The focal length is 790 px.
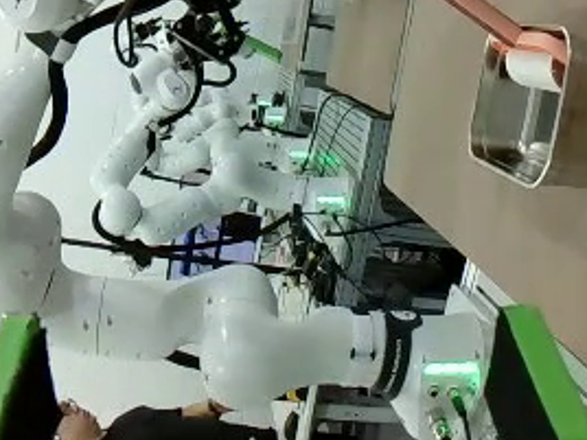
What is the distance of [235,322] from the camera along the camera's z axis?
1.061m

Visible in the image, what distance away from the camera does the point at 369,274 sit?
7.800 ft

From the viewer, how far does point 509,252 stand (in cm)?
74.8

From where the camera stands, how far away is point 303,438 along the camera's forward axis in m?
2.192

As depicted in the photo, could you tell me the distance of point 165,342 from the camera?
108.1cm

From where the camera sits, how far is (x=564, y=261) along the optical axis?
637mm

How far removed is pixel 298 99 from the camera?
4154 millimetres

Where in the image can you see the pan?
(544,112)

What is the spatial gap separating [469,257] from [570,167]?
0.913 feet

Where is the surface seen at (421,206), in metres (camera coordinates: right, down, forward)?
(0.168, -0.016, 1.037)

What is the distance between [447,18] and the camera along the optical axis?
3.376 feet

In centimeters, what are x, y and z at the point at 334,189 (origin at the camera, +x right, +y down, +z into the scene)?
(11.6, -8.7, 227.5)
